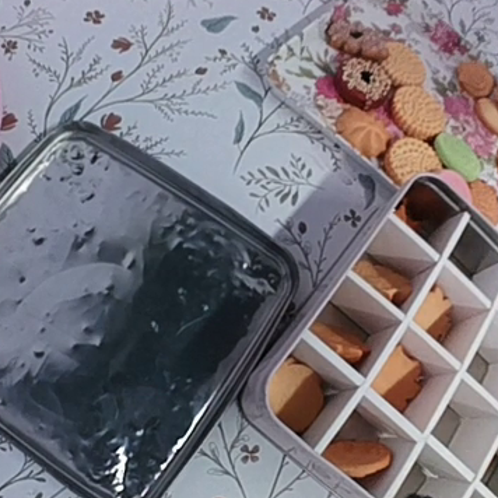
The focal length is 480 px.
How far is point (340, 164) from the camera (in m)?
0.319
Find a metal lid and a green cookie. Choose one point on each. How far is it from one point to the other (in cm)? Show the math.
Metal lid: pixel (101, 305), depth: about 27.0 cm
Green cookie: pixel (452, 148), depth: about 31.7 cm
Gap in the image plane: about 27.4 cm
Depth gap = 31.7 - 27.0 = 4.7 cm
Total distance = sqrt(gap in the image plane^2 + depth gap^2) = sqrt(27.4^2 + 4.7^2) = 27.8 cm
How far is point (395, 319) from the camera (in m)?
0.244
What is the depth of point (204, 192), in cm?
29.5
